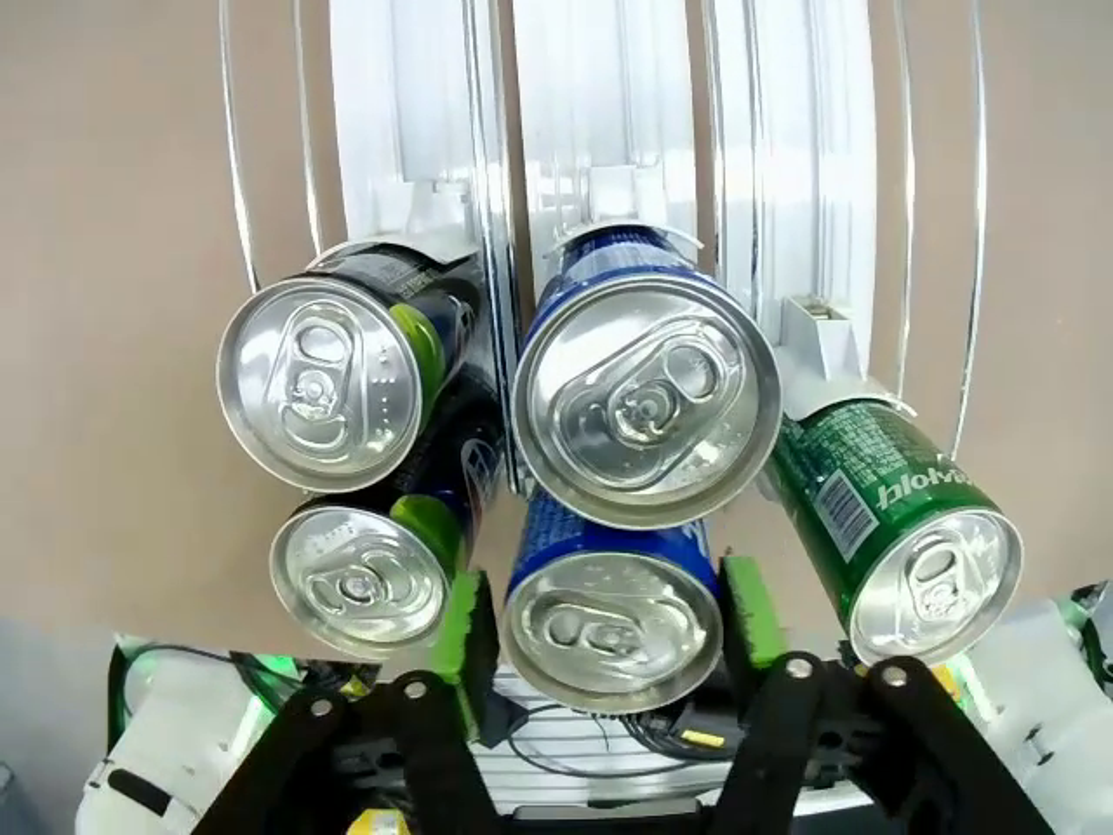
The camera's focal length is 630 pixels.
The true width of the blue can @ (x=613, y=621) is 4.7 cm.
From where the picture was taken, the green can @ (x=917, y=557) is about 12.8 cm away.
